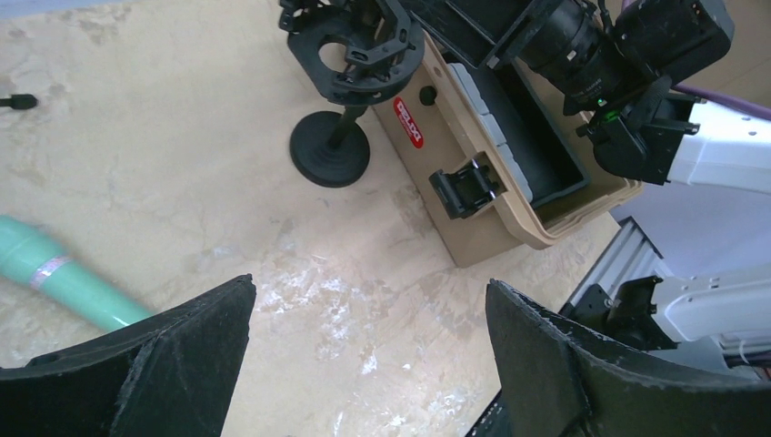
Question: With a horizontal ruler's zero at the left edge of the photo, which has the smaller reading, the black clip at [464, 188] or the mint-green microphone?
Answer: The mint-green microphone.

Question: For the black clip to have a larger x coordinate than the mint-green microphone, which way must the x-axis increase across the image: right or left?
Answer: Right.

